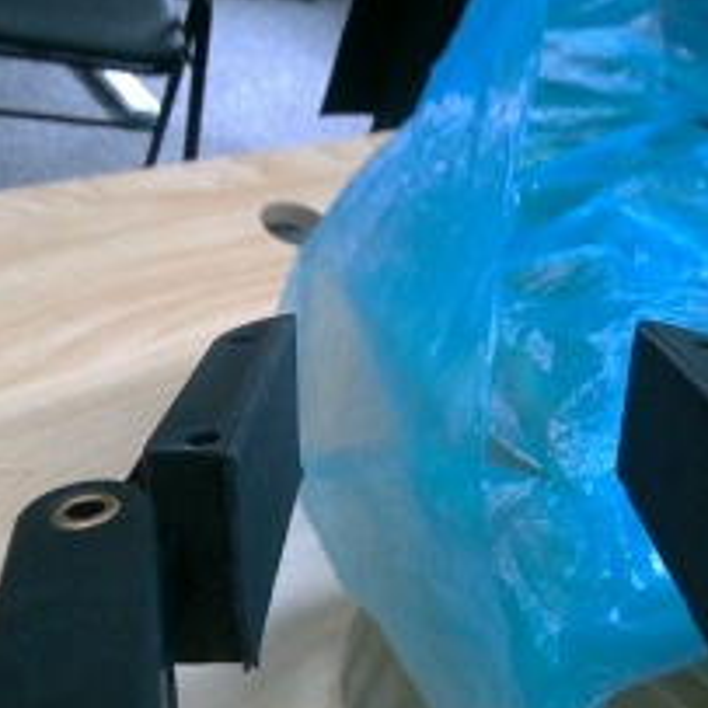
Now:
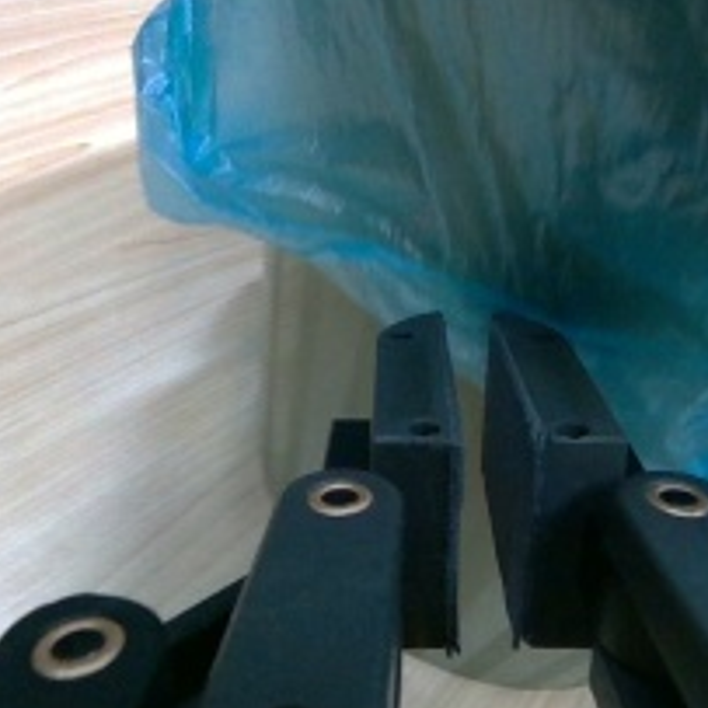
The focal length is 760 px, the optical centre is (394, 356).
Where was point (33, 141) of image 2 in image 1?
[169, 392]
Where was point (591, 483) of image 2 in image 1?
on the gripper
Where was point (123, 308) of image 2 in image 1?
hidden
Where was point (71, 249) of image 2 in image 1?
hidden
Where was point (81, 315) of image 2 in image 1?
hidden
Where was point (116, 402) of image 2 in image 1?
hidden
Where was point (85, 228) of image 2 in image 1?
hidden
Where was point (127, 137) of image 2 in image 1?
hidden
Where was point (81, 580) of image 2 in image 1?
out of view
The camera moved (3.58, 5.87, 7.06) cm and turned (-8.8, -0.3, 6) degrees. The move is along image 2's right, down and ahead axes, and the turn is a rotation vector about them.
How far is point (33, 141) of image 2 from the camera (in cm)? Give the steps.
In image 1: (169, 392)
Lens distortion: small
Corrected for the turn = (169, 392) rotated by (8.8, 0.3, -6) degrees = (172, 298)
Disparity in y = 298 − 141 = 157 px
Pixels from centre = 298 − 356 = -58 px
Depth = (focal length × move down − pixels from centre × move ahead) / disparity = (760 × 5.87 − (-58) × 7.06) / 157 = (4461.2 − (-409.48)) / 157 = 4870.68 / 157 = 31.0 cm
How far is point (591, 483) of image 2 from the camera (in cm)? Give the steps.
In image 1: it moves with the camera, so can't triangulate
Estimated depth ≈ 7.8 cm
